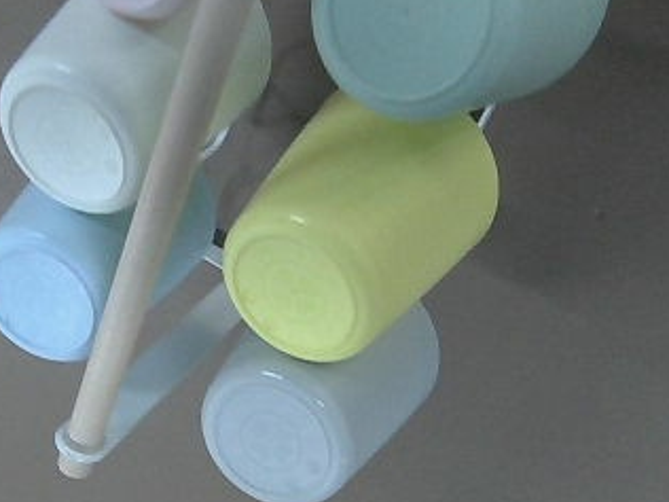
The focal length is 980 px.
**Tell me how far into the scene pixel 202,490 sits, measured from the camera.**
roughly 54.8 centimetres

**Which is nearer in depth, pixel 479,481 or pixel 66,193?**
pixel 66,193

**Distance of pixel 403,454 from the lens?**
roughly 49.7 centimetres

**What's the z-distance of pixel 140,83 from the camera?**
roughly 29.7 centimetres

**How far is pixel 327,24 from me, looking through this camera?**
roughly 28.6 centimetres

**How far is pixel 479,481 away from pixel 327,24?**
roughly 27.9 centimetres

